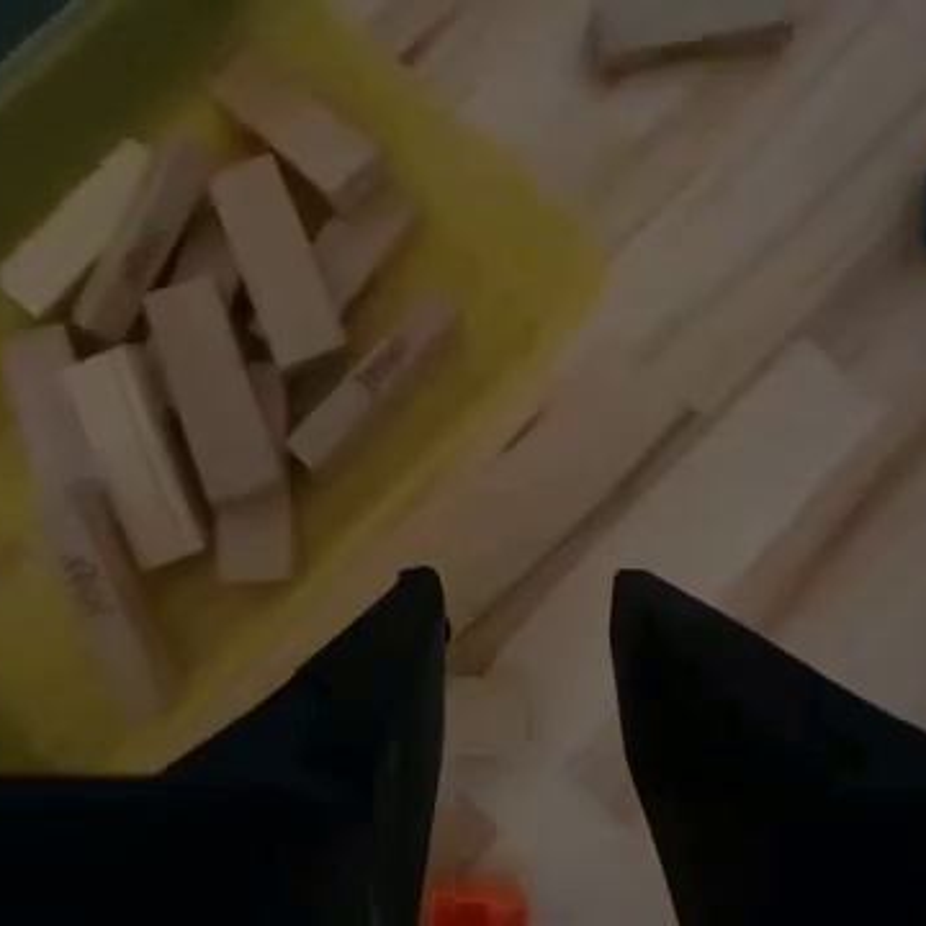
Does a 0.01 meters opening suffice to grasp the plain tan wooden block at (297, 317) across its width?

No

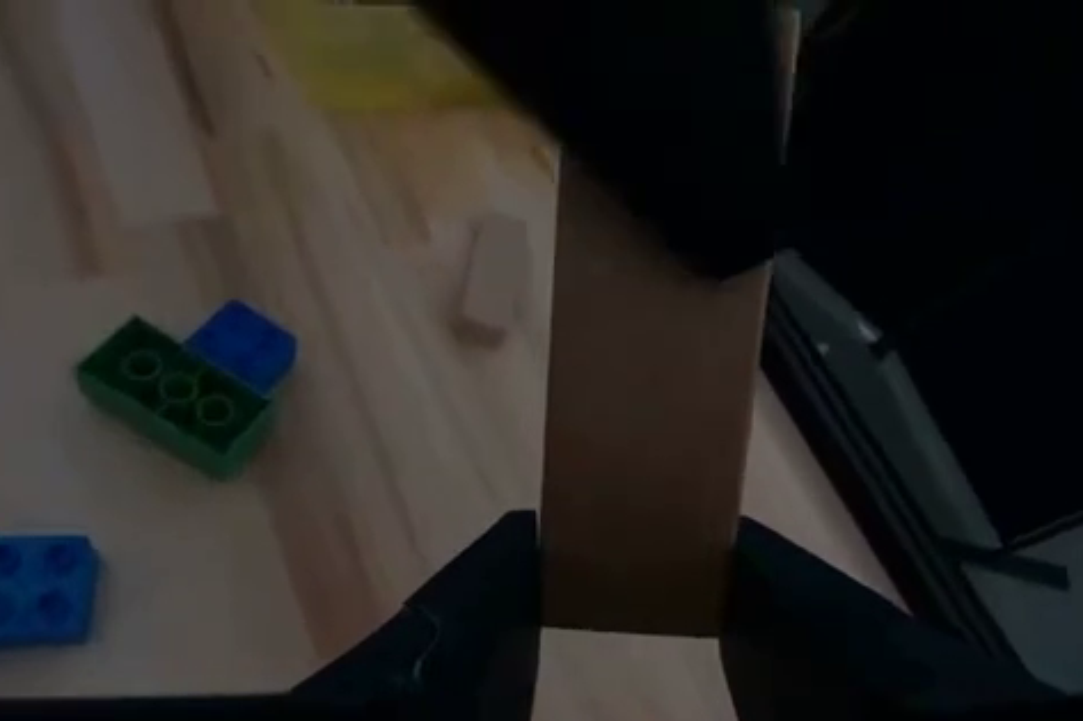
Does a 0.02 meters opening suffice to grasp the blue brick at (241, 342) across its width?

No

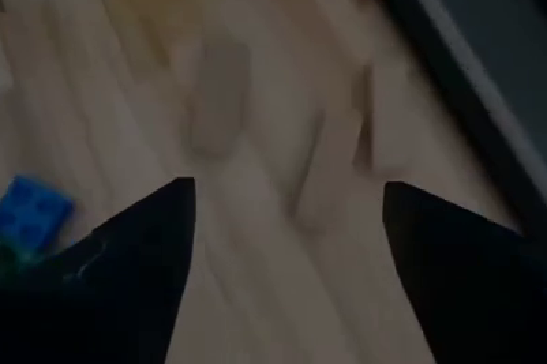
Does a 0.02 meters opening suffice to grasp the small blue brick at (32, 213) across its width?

No

